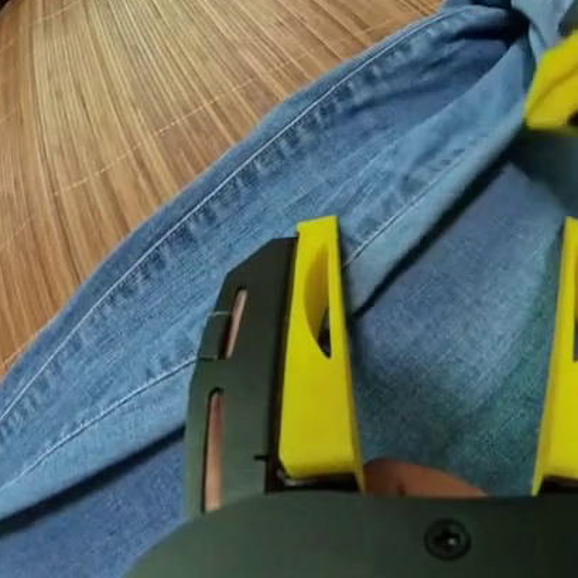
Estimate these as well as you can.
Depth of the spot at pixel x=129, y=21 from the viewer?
Looks like 42.6 centimetres.
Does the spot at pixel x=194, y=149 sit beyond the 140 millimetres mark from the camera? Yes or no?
Yes
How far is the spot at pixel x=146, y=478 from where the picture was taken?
Close to 24.3 centimetres.
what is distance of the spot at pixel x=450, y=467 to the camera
20.9 centimetres, roughly.
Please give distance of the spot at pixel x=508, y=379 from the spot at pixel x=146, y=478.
About 23.4 centimetres.
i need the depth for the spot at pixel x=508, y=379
About 21.5 centimetres from the camera.
